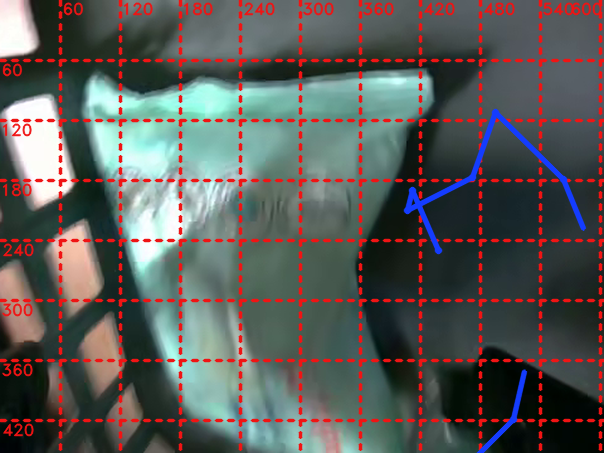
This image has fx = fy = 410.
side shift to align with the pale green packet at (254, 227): Left by 0.2 cm
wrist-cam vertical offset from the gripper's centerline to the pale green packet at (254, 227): Up by 3.6 cm
